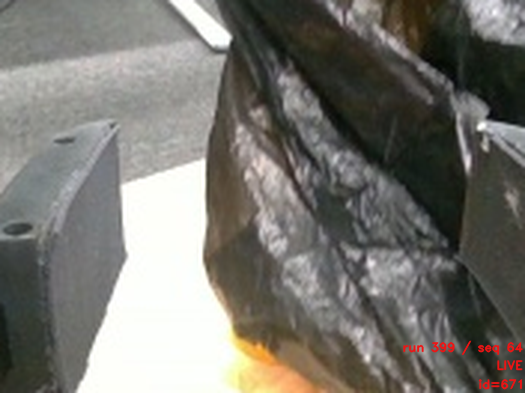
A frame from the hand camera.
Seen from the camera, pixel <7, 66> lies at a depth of 1561mm.
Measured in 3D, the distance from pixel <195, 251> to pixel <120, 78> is 1253mm.
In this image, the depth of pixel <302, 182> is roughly 179mm.
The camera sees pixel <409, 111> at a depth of 160mm.
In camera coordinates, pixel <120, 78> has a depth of 1621mm.
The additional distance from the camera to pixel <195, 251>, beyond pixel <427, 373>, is 298mm.
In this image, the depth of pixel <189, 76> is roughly 1687mm.
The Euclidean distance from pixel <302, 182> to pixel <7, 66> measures 1559mm.
